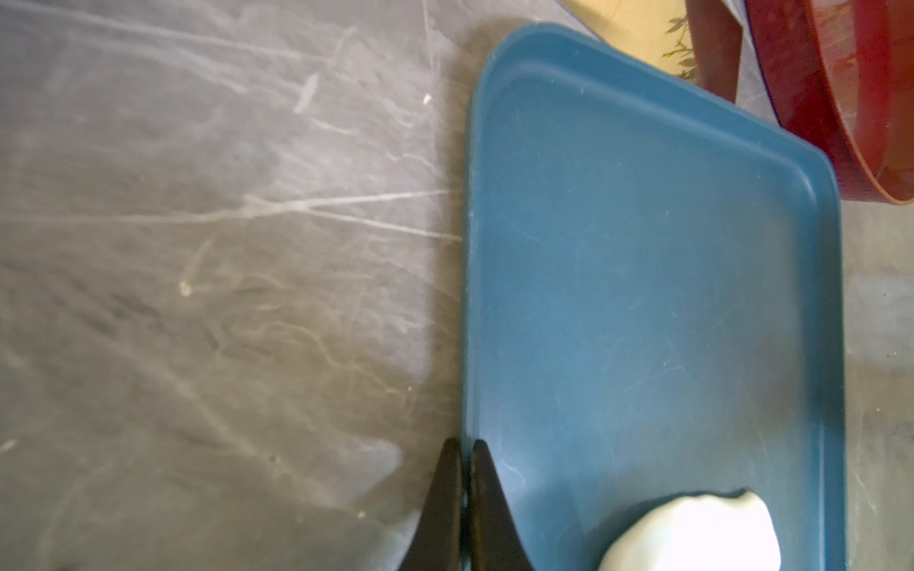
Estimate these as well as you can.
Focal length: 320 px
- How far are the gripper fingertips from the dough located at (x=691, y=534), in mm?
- Distance is 117 millimeters.
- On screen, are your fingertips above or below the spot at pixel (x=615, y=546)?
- The fingertips appear above the spot at pixel (x=615, y=546) in the 2D image.
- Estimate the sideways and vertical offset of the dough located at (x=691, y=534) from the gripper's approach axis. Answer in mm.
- Go 97 millimeters to the right and 63 millimeters down.
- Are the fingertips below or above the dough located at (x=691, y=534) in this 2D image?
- In the 2D image, the fingertips are above the dough located at (x=691, y=534).
